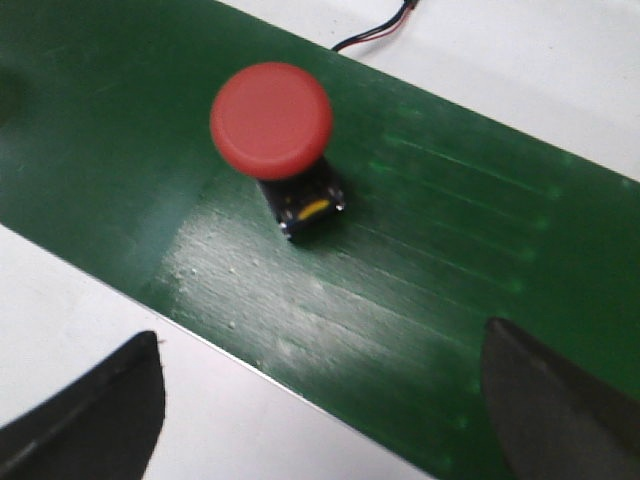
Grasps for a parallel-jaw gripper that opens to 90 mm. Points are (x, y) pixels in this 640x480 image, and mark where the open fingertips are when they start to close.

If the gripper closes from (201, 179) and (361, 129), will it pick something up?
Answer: Yes

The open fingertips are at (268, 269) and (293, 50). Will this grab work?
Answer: Yes

